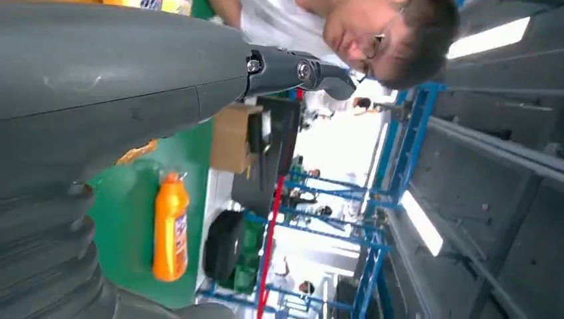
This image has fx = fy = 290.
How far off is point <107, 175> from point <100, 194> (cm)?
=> around 3.5 centimetres
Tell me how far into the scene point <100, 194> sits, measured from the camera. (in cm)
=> around 50.2 centimetres
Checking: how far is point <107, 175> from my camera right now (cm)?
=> around 51.1 centimetres
